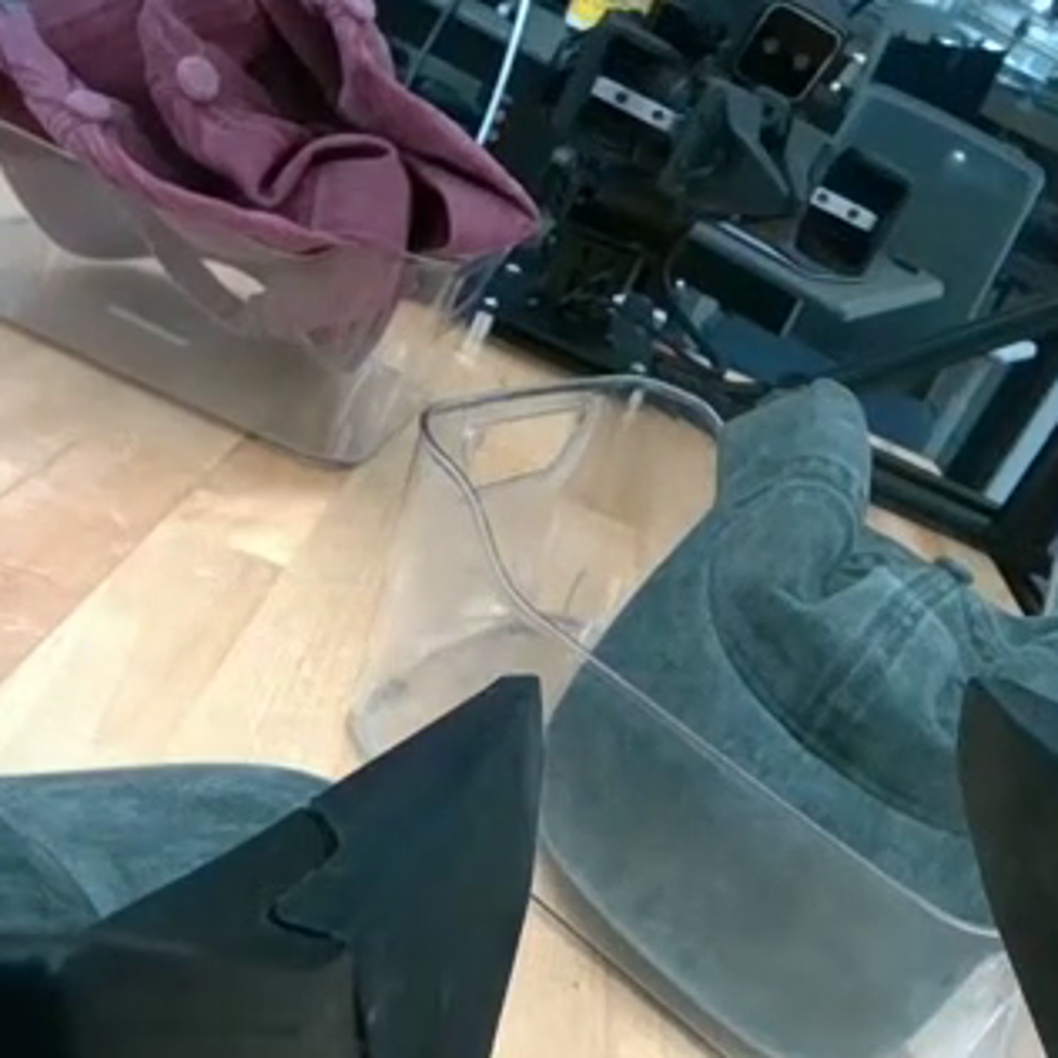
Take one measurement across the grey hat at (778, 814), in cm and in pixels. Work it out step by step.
True size ≈ 16.3 cm
Endpoints: (656, 980), (959, 571)
Size in pixels = √((959 − 656)² + (980 − 571)²) = 509 px
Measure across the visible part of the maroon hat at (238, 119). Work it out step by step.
True size ≈ 16.3 cm
Endpoints: (73, 251), (374, 11)
Size in pixels = √((374 − 73)² + (251 − 11)²) = 385 px
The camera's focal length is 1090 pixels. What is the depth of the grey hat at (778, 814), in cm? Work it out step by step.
Distance from the camera = focal length × true size ÷ size in pixels = 1090 × 16.3 ÷ 509 = 34.9 cm
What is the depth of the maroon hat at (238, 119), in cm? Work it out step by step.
Distance from the camera = focal length × true size ÷ size in pixels = 1090 × 16.3 ÷ 385 = 46.1 cm
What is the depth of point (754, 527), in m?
0.360
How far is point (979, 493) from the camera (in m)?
0.847
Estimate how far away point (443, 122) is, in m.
0.435
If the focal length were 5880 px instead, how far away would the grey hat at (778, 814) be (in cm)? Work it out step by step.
Distance from the camera = focal length × true size ÷ size in pixels = 5880 × 16.3 ÷ 509 = 188.3 cm
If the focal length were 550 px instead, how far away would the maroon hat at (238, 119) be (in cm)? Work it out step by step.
Distance from the camera = focal length × true size ÷ size in pixels = 550 × 16.3 ÷ 385 = 23.3 cm
